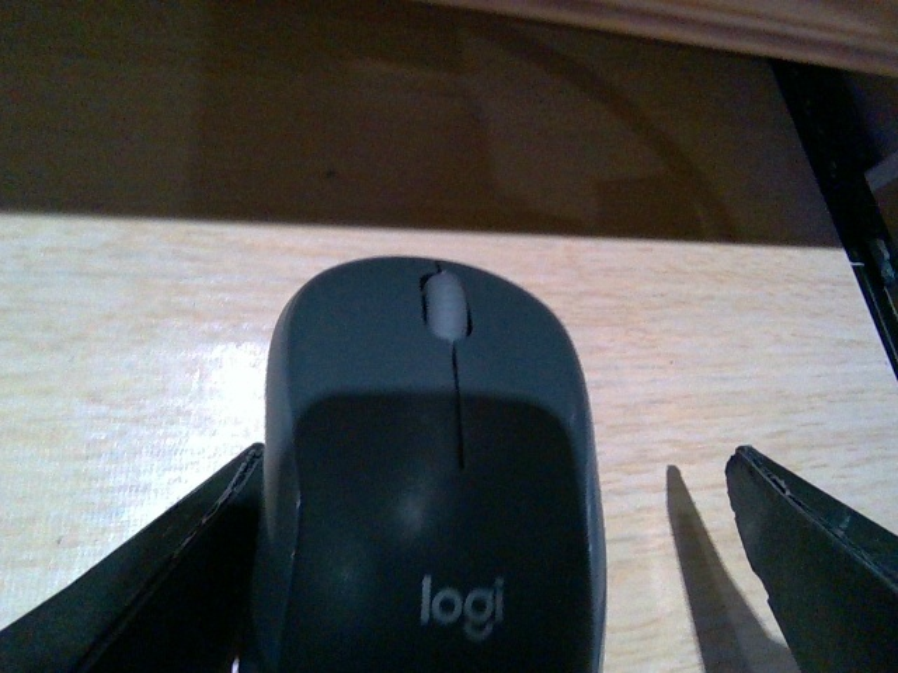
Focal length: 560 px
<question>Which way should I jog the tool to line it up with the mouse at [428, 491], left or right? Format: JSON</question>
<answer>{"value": "left"}</answer>
